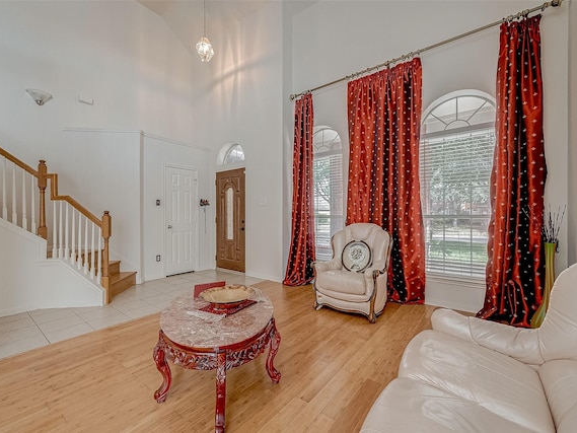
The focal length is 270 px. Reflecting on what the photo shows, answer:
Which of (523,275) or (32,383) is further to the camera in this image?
(523,275)

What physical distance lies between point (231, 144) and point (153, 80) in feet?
6.94

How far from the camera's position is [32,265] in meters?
3.15

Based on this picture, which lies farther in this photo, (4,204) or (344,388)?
(4,204)

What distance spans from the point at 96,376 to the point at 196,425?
3.23 ft

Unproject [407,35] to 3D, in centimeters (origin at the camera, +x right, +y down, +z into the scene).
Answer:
(156, -238, 353)

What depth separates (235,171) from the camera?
17.2 feet

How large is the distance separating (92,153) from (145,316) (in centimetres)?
308

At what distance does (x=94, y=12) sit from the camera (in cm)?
468

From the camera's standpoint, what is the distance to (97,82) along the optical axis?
4745mm

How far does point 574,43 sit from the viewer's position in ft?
8.10

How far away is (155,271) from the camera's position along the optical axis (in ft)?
15.5

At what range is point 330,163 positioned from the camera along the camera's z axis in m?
4.37

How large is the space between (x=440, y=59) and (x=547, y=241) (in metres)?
2.38

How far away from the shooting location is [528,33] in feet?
8.92

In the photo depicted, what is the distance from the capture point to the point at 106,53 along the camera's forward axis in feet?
15.9

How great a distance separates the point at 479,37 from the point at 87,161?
582 centimetres

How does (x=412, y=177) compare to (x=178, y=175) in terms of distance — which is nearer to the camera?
(x=412, y=177)

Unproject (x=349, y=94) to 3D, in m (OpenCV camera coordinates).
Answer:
(0.88, -1.77, 3.87)

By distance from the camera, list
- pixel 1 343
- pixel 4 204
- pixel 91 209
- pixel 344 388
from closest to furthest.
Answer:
pixel 344 388 → pixel 1 343 → pixel 4 204 → pixel 91 209

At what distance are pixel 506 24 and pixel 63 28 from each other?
6.35m

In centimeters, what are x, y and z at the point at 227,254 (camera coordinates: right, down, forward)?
(-125, 77, 545)

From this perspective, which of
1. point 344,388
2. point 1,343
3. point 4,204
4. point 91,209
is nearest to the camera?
point 344,388
